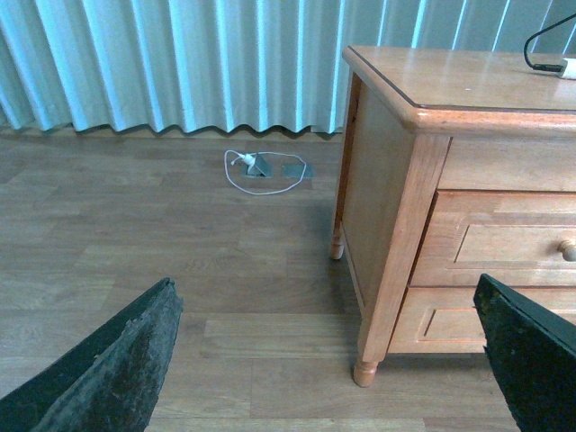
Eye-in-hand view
<question>How far do I shift left or right to line up with the drawer at <505, 251>? Round it.</question>
<answer>Maybe 27 cm right.</answer>
<question>How far forward of the tool tip is the drawer at <505, 251>, along the tool axis? Round it.</question>
<answer>About 29 cm, forward only.</answer>
